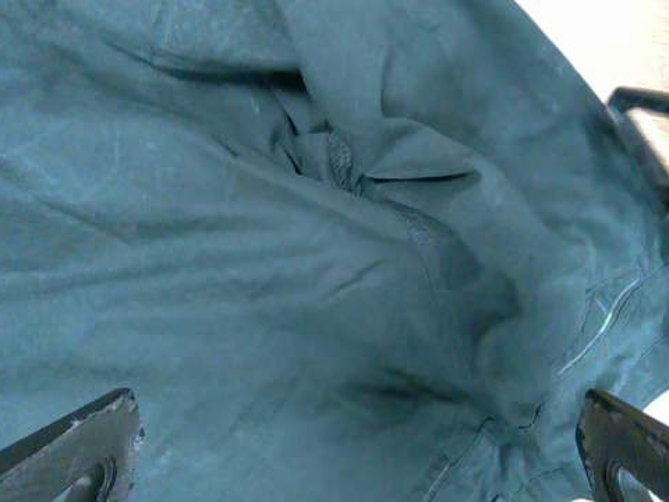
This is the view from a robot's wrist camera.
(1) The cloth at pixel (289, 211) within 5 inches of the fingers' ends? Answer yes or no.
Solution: No
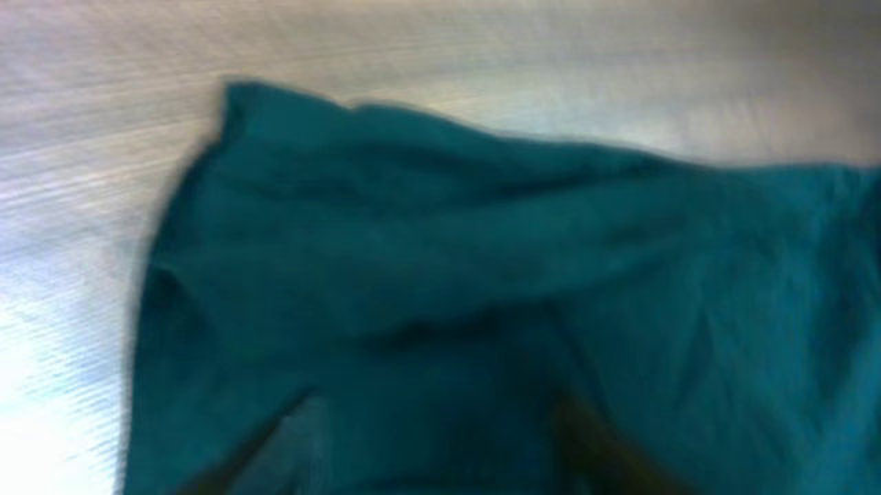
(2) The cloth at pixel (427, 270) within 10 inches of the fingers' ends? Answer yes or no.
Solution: Yes
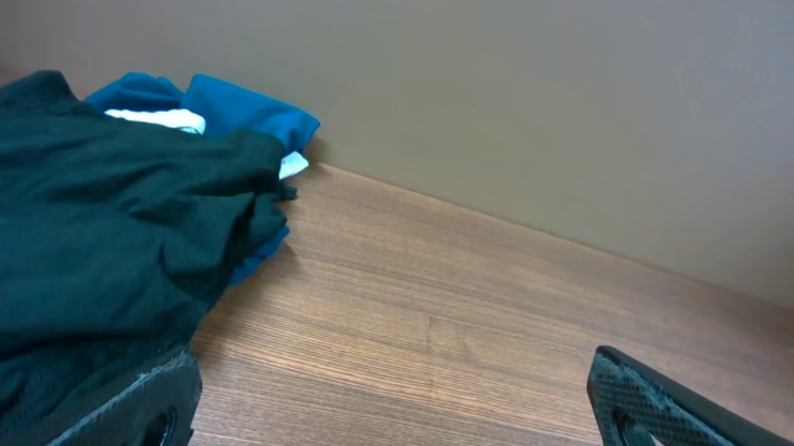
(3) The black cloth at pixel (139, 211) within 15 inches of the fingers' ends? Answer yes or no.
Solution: Yes
